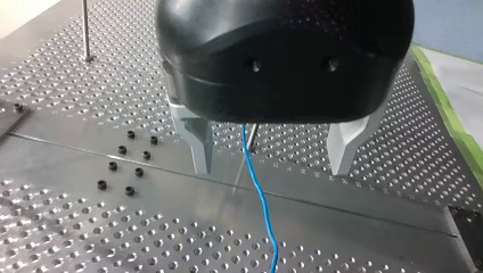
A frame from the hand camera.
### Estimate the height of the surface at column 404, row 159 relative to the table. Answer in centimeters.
Around 0.0 cm

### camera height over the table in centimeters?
Around 32.2 cm

